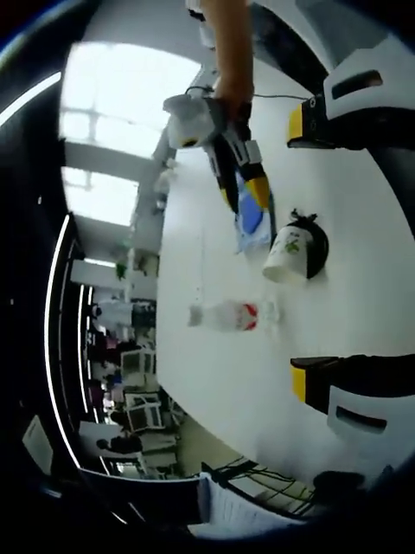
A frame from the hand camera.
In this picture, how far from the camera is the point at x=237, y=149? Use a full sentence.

The picture puts the point at x=237, y=149 at a depth of 21.7 cm.

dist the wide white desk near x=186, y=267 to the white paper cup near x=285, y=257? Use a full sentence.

A string stretched from the wide white desk near x=186, y=267 to the white paper cup near x=285, y=257 would measure 54.5 cm.

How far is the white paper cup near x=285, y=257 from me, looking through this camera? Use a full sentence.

The distance between the lens and the white paper cup near x=285, y=257 is 25.2 cm.

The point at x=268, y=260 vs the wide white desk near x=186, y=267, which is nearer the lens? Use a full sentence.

Looking at the point at x=268, y=260 and the wide white desk near x=186, y=267, what sits nearer the lens is the point at x=268, y=260.

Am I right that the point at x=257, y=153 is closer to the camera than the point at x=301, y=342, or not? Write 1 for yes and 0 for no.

1

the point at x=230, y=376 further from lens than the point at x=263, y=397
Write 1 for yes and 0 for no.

1

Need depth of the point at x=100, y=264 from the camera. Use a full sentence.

The camera sees the point at x=100, y=264 at a depth of 491.4 cm.

